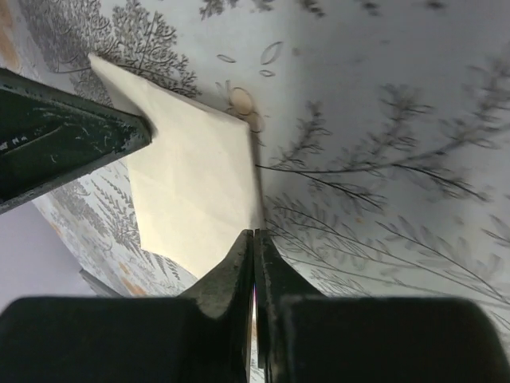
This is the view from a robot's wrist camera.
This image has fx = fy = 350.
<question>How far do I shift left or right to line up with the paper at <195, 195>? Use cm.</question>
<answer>2.8 centimeters left.</answer>
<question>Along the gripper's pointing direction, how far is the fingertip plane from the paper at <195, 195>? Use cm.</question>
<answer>2.4 centimeters.</answer>
